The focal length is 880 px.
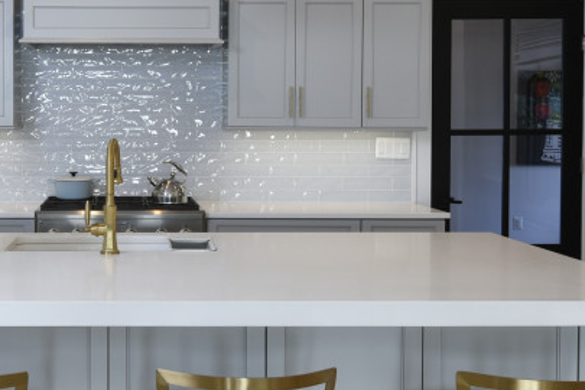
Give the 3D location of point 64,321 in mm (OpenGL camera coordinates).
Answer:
(-526, -294, -1991)

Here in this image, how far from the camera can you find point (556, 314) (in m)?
2.22

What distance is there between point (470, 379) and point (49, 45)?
3583 mm

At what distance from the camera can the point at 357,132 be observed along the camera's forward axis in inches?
210

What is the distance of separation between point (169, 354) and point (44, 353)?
0.35 meters

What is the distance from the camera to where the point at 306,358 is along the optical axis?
8.29 feet

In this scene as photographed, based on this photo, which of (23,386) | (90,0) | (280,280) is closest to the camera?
(23,386)

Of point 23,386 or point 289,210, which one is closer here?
point 23,386

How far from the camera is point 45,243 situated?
298 centimetres

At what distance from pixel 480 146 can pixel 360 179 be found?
2.35 ft

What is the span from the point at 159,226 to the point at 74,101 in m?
1.04

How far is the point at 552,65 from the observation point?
5521mm

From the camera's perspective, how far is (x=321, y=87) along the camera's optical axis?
492 centimetres

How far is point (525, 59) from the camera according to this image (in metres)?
5.45

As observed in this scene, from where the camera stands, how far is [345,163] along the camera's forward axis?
5.34m

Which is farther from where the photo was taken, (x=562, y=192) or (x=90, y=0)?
(x=562, y=192)

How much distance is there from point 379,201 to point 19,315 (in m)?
3.62

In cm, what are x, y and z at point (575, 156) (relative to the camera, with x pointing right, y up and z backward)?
(163, 24, -556)

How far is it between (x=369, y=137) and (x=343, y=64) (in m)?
0.58

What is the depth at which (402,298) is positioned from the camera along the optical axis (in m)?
2.17

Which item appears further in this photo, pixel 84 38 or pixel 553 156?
pixel 553 156

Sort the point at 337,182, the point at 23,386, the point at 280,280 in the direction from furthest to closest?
the point at 337,182, the point at 280,280, the point at 23,386

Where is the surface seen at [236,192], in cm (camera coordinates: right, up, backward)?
(-34, 1, -524)
